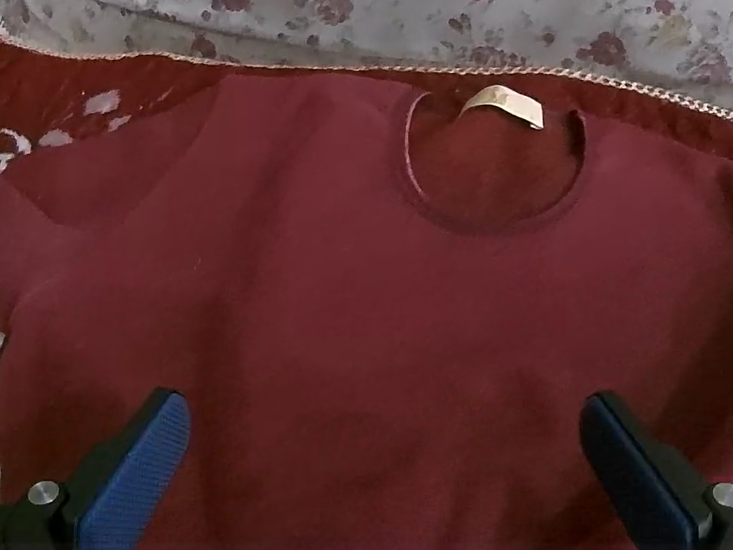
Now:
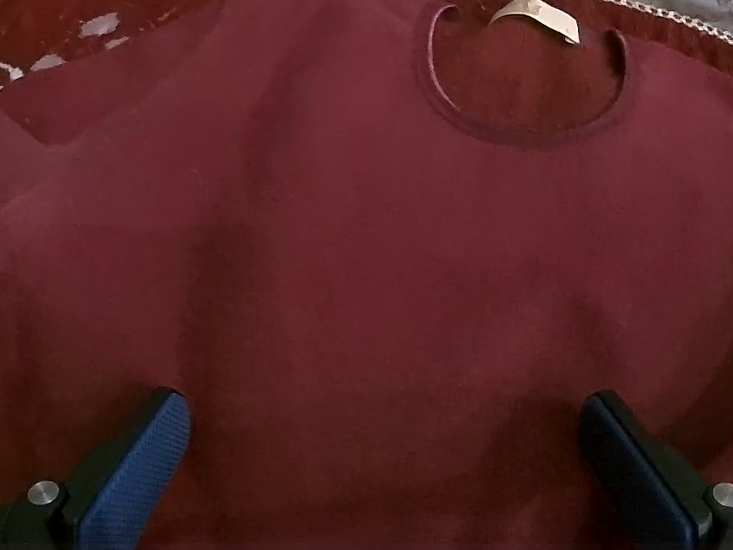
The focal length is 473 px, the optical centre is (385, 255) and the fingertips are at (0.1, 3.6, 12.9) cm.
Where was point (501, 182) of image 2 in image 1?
[466, 268]
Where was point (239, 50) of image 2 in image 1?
[234, 142]
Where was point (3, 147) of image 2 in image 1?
[15, 222]
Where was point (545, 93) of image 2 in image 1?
[508, 181]
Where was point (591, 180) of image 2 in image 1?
[547, 261]
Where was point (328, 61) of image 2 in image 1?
[314, 155]
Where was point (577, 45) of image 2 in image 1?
[540, 130]
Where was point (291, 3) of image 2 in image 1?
[279, 93]
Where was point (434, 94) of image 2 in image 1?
[408, 185]
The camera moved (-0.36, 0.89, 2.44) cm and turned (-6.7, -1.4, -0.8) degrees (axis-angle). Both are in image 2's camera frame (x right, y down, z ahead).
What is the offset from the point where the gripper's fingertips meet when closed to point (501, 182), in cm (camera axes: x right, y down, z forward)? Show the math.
In image 1: (466, 268)
Lens distortion: small
Without the rotation = (466, 268) rotated by (6.7, 1.4, 0.8) degrees = (478, 214)
Shift in y = 214 - 182 = 32 px
Pixels from centre = 214 - 255 = -41 px
Depth = (focal length * move down - pixels from centre * move ahead) / shift = (473 * 0.89 - (-41) * 2.44) / 32 = (420.97 - (-100.04)) / 32 = 521.01 / 32 = 16.3 cm
Right of the camera = (x - centre x) * depth / focal length = (501 - 385) * 16.3 / 473 = 4.0 cm
Down from the camera = (y - centre y) * depth / focal length = (182 - 255) * 16.3 / 473 = -2.5 cm
From the fingertips = (right, down, depth) - fingertips = (4.0, -2.5, 16.3) - (0.1, 3.6, 12.9) = (3.9, -6.1, 3.4) cm
Between the fingers? no
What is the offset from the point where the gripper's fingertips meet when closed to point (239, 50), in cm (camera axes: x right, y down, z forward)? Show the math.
In image 1: (234, 142)
Lens distortion: too large to triangulate
Depth ≈ 18.9 cm
Right of the camera ≈ -6.5 cm
Down from the camera ≈ -9.1 cm
From the fingertips = (right, down, depth) - fingertips = (-6.5, -9.1, 18.9) - (0.1, 3.6, 12.9) = (-6.6, -12.7, 6.0) cm
Between the fingers? no
